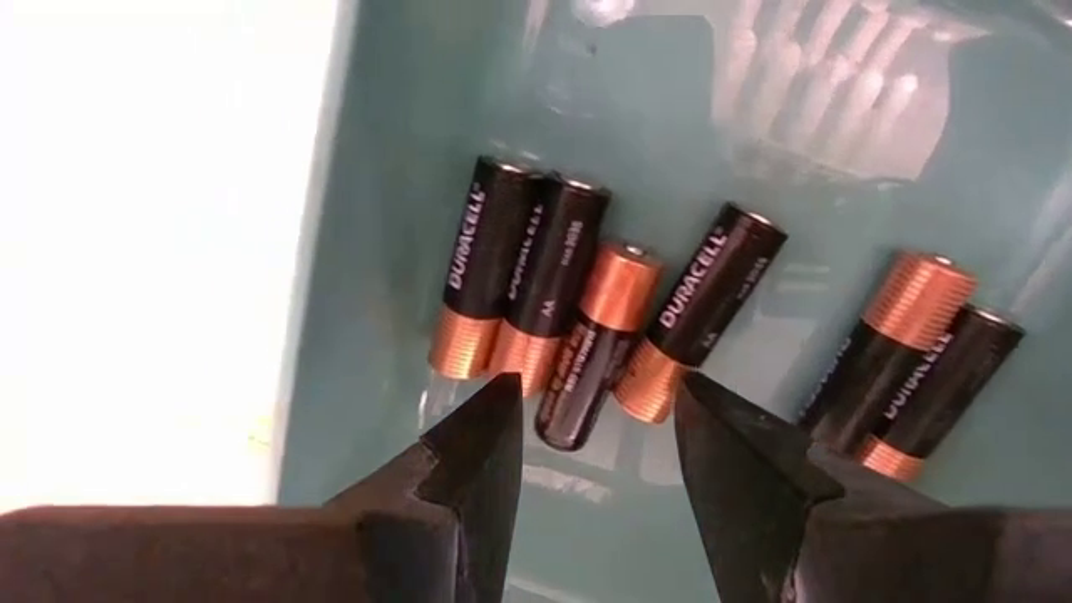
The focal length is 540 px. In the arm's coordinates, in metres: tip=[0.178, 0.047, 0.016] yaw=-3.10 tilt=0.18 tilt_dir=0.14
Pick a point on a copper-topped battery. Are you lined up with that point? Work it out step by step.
Copper-topped battery: at (925, 292)
Going straight down, the gripper lands at: (599, 374)
Offset right in the image ≈ 0.061 m
Offset up in the image ≈ 0.022 m
Image right, in the arm's axes = (cos(yaw), sin(yaw)) = (cos(-3.10), sin(-3.10)) = (-0.999, -0.042)
Image up, in the arm's axes = (-sin(yaw), cos(yaw)) = (0.042, -0.999)
Move = offset right × image right + offset up × image up = 0.061 × (-0.999, -0.042) + 0.022 × (0.042, -0.999) = (-0.060, -0.025) m
New position = tip + move = (0.178, 0.047) + (-0.060, -0.025) = (0.118, 0.022) m
Length of the move = √((-0.060)² + (-0.025)²) = 0.065 m
Lined up (within 0.02 m)? 0.065 ≥ 0.02, so no
